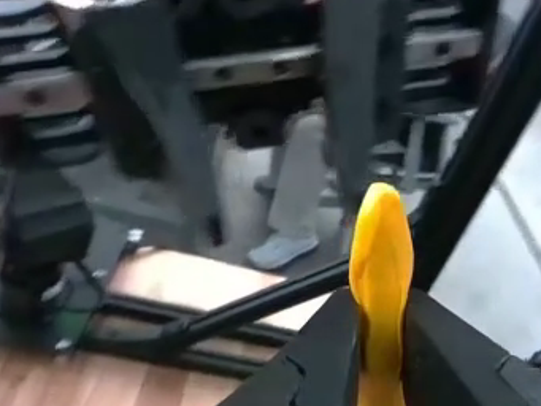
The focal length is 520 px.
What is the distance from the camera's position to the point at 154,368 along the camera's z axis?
56.9 cm

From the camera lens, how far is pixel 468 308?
2.273m

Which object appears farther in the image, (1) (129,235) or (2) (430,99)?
(1) (129,235)

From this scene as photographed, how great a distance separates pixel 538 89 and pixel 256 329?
0.412m

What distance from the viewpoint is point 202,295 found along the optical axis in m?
0.667

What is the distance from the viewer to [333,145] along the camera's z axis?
167 mm

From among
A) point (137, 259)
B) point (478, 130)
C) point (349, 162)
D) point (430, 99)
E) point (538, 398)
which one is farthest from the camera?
point (137, 259)

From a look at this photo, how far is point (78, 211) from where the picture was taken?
50.7 centimetres

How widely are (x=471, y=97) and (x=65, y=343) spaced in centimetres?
48.7

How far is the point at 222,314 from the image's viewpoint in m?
0.533

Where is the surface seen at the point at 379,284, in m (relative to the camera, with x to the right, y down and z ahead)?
(0.021, 0.016, 0.096)

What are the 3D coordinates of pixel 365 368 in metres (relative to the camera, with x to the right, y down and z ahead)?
(0.019, 0.033, 0.098)

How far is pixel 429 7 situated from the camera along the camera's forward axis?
0.566 feet

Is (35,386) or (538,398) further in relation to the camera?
(35,386)

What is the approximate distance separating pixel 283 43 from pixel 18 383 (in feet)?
1.577

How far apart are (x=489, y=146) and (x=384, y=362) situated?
33.0 cm

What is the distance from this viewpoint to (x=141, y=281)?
0.664m

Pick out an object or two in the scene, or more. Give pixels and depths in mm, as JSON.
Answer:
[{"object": "yellow banana", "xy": [381, 317], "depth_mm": 96}]
